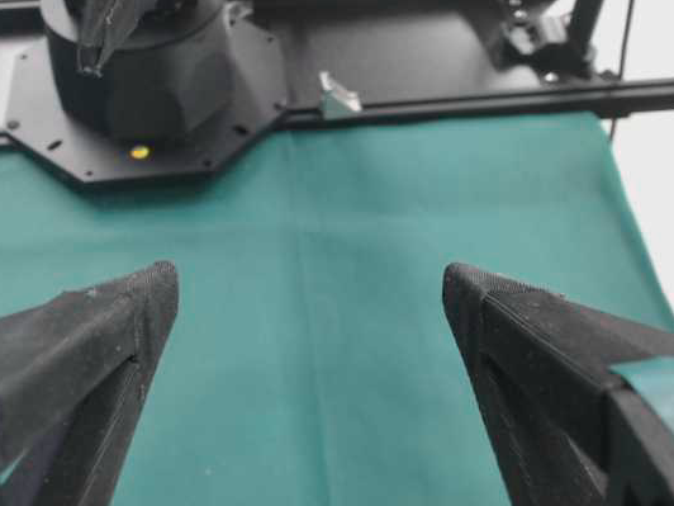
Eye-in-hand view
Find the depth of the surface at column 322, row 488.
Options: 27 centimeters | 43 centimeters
43 centimeters
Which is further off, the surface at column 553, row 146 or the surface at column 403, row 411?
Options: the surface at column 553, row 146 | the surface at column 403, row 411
the surface at column 553, row 146
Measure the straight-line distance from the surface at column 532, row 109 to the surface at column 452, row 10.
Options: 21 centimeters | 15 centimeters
15 centimeters
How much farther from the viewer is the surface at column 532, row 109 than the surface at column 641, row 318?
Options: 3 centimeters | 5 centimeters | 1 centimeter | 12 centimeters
12 centimeters
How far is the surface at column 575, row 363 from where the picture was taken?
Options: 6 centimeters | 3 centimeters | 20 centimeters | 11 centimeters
11 centimeters
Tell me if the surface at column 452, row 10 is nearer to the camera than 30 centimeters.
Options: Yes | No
No
